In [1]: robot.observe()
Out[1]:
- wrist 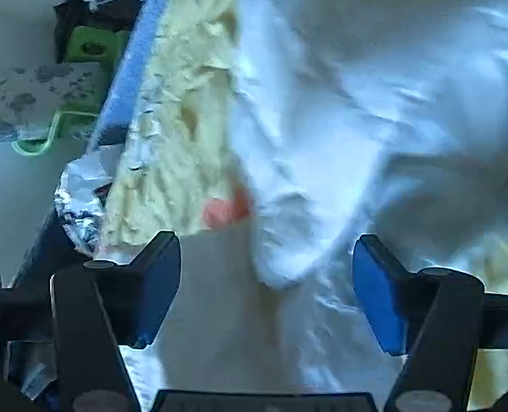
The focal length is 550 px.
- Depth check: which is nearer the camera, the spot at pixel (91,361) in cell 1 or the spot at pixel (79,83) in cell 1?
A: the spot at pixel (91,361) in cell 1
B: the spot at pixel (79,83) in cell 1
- A
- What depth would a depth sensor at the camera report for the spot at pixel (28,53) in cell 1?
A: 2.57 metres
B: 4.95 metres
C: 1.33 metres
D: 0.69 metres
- A
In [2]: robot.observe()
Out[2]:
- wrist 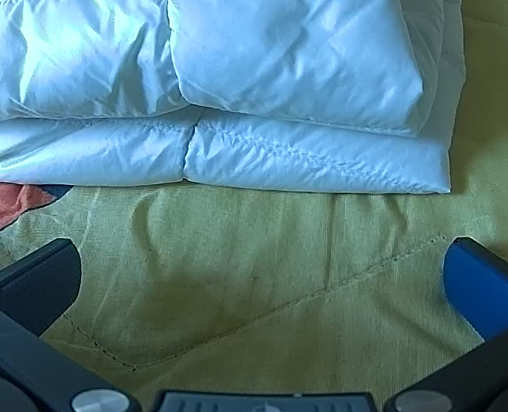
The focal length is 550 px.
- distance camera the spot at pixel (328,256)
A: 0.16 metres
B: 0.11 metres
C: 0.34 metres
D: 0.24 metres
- A
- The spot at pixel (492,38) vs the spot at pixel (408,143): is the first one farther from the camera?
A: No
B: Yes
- B
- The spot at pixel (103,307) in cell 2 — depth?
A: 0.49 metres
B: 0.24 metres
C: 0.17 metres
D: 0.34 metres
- C
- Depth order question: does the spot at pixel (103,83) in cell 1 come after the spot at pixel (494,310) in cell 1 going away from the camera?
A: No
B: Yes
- B
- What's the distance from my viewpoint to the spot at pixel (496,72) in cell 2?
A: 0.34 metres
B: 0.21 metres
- B
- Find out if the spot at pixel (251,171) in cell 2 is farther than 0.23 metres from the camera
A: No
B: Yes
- A
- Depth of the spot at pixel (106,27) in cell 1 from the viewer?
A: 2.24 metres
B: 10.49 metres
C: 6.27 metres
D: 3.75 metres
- A
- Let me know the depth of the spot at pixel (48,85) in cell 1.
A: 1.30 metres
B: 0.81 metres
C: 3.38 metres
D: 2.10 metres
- D
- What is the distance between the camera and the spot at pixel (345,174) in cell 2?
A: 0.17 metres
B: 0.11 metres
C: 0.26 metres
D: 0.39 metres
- A
